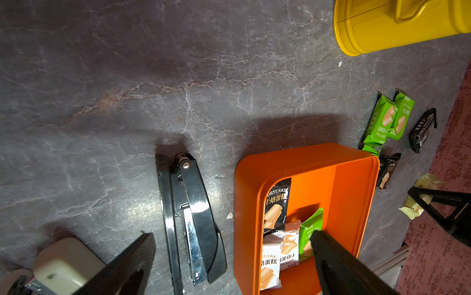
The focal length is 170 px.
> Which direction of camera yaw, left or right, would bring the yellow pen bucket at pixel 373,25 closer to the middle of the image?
right
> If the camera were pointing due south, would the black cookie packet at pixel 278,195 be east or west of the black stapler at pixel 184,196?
west
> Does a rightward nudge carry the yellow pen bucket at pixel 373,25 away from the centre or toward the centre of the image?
away from the centre
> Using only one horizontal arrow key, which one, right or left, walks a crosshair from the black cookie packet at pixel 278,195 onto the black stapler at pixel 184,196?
left
